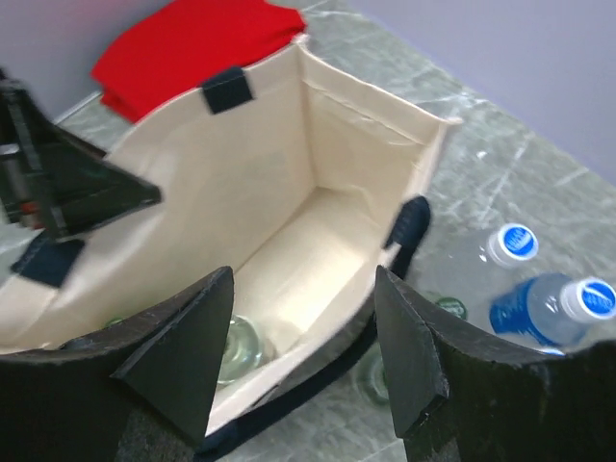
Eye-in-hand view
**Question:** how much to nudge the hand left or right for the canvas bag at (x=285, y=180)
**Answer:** left 0.03 metres

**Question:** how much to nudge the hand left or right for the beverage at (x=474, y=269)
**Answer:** right 0.14 metres

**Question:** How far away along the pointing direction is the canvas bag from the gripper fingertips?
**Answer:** approx. 0.24 metres

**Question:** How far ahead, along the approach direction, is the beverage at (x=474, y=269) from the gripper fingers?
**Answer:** approx. 0.10 metres

